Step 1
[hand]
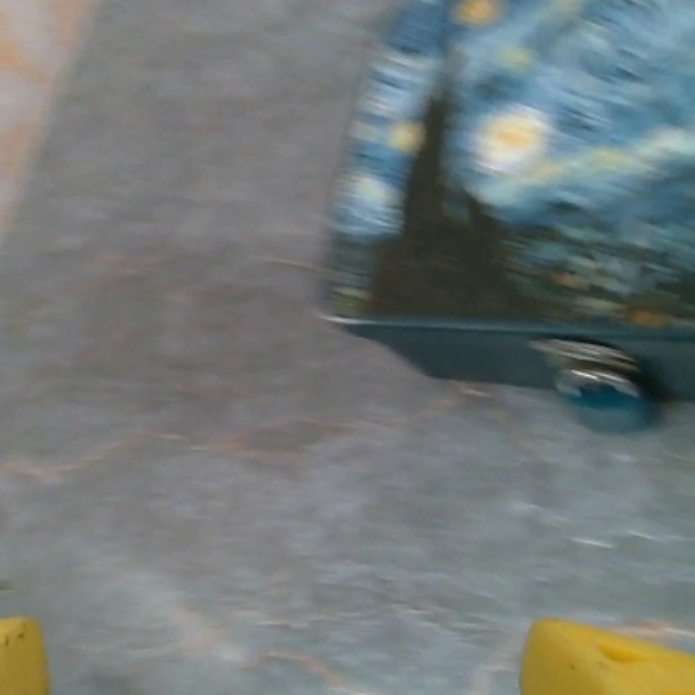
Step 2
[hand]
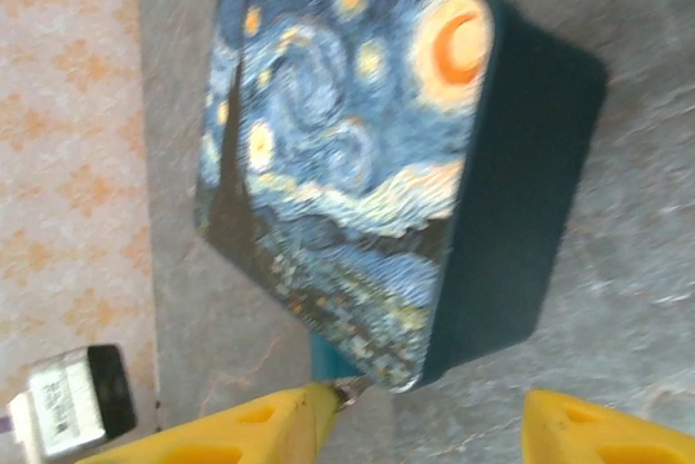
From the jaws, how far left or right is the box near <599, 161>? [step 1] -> 0.087 m right.
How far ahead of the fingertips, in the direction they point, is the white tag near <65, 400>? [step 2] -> 0.085 m.
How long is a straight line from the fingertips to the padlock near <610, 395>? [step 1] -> 0.161 m.
